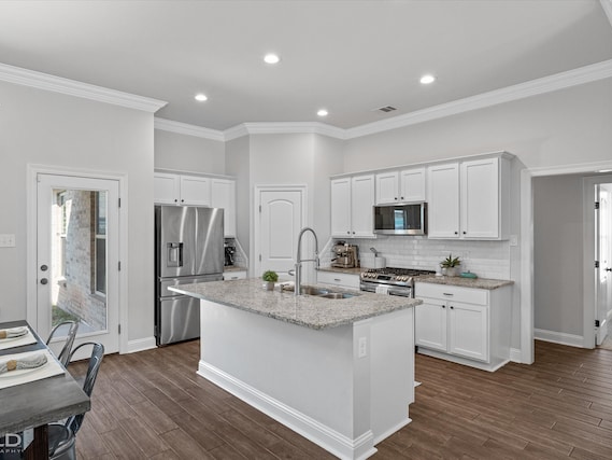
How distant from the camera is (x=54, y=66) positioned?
3.69 meters

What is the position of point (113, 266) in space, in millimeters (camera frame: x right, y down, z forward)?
(-2207, 419, 4420)

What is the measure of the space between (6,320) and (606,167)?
5.96m

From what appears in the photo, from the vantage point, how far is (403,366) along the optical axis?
2943mm

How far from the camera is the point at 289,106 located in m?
4.95

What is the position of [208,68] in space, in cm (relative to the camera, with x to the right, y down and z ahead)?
(-96, -158, 381)

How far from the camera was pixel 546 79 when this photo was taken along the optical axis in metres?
4.14

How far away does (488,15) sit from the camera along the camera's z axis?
293 centimetres

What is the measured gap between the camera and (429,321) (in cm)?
449

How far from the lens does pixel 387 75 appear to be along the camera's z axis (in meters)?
4.04

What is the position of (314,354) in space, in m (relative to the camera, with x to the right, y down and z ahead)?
(0.06, 0.87, 2.73)

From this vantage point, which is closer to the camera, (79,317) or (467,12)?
(467,12)

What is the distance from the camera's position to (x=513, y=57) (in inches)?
144

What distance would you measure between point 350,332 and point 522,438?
58.0 inches

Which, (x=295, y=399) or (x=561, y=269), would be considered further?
(x=561, y=269)

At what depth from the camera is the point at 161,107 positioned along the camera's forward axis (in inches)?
188

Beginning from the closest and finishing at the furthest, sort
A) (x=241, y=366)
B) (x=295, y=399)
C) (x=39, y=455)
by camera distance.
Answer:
(x=39, y=455), (x=295, y=399), (x=241, y=366)

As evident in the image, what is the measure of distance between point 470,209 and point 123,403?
3951 mm

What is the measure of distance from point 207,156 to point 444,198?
11.7ft

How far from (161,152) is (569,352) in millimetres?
5820

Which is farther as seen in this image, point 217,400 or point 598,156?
point 598,156

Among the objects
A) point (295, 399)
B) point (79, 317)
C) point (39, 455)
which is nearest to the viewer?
point (39, 455)

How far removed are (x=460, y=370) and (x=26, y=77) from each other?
530 cm
